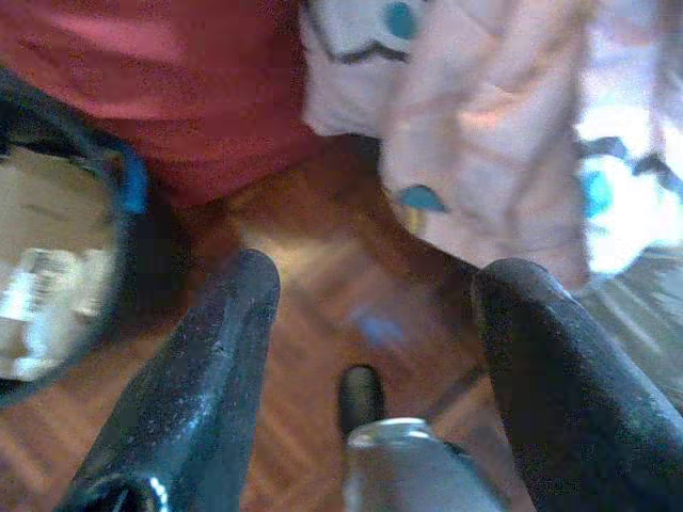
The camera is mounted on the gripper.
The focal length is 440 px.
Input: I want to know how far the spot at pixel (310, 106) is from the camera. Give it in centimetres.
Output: 44.0 cm
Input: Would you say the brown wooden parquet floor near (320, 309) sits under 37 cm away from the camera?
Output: no
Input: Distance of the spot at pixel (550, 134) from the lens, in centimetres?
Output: 22.5 cm
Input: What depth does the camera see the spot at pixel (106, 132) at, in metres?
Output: 0.404 m
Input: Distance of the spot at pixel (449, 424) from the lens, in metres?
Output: 0.634 m
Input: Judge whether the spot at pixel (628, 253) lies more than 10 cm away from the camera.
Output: yes
